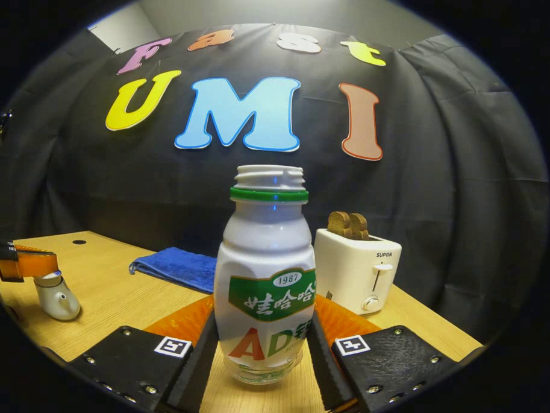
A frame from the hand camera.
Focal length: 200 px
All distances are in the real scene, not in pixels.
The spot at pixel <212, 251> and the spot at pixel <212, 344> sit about 0.443m from each other.
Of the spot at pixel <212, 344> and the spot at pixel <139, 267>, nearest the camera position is the spot at pixel <212, 344>.
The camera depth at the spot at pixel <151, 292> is 0.288m.
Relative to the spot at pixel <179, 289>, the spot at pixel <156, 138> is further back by 0.127m.
